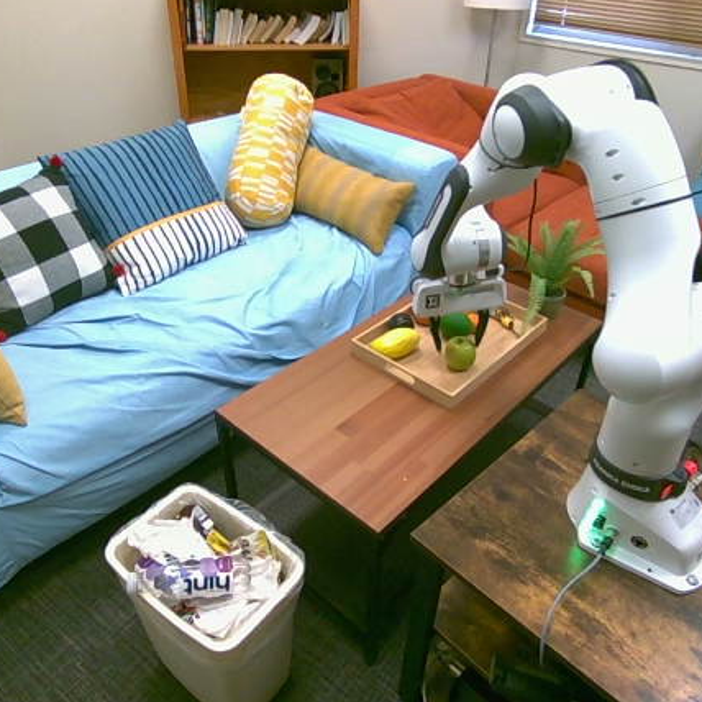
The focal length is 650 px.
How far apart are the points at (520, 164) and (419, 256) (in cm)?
27.0
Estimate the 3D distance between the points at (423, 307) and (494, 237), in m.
0.234
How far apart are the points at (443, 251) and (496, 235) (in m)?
0.111
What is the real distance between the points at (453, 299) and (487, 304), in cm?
7.8
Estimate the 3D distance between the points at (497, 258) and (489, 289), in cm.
16.9
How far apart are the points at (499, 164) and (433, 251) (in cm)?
20.8
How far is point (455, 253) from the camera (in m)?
1.168
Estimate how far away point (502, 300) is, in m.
1.376
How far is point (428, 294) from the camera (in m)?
1.343
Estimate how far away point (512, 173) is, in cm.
100.1
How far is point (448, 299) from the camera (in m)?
1.355
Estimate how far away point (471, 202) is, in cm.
105.8
